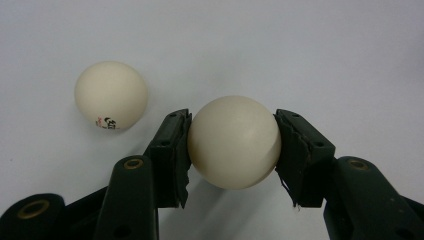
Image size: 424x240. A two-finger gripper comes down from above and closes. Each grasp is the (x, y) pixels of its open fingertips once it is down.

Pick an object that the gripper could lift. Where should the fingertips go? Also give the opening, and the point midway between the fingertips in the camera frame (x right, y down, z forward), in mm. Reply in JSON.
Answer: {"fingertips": [[77, 135], [160, 80]], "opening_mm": 62, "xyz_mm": [-58, -9, 139]}

